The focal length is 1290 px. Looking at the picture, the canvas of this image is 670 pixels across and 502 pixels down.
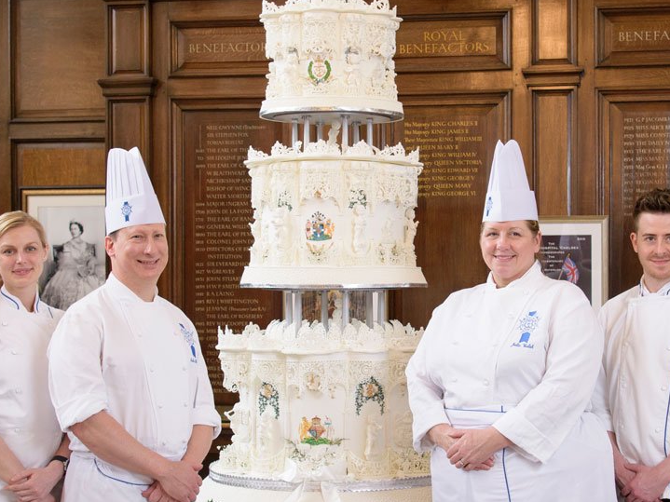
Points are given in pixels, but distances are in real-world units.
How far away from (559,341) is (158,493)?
1292 millimetres

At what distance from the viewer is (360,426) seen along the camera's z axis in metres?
4.89

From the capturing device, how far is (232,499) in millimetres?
4872

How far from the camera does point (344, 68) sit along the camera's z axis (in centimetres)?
493

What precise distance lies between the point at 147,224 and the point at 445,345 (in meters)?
1.03

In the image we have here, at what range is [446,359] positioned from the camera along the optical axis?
418cm

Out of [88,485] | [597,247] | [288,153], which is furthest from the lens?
[597,247]

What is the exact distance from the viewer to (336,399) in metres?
4.87

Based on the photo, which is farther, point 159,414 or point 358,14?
point 358,14

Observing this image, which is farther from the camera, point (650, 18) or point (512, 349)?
point (650, 18)

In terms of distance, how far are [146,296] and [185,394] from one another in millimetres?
326

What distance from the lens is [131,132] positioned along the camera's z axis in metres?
7.66

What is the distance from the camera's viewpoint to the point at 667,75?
23.6 ft

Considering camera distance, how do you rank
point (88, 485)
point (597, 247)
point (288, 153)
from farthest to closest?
point (597, 247) → point (288, 153) → point (88, 485)

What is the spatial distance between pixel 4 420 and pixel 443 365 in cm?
138

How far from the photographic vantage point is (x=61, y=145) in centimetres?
901

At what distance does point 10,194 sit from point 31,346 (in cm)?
522

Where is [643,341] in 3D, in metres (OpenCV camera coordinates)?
(1.01, 0.29, 4.21)

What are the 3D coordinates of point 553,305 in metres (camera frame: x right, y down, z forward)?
(0.69, 0.17, 4.05)

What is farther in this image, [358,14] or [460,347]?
[358,14]

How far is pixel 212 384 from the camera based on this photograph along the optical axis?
7908 mm

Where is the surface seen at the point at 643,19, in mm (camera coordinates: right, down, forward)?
(1751, -1316, 7216)

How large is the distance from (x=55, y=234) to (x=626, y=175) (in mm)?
3957
